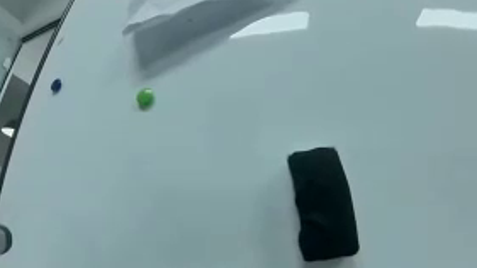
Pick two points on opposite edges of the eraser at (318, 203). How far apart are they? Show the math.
Physical size ≈ 5.8 cm
Endpoints: (295, 207), (353, 199)
Apparent size = √((353 − 295)² + (207 − 199)²) = 59 px
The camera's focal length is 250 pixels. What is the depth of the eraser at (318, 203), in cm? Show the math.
Depth = focal length × physical size / apparent size = 250 × 5.8 / 59 = 24.6 cm
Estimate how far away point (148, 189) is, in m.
0.345
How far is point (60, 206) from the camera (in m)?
0.387
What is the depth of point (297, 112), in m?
0.313
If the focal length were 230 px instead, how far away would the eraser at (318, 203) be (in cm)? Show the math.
Depth = focal length × physical size / apparent size = 230 × 5.8 / 59 = 22.6 cm
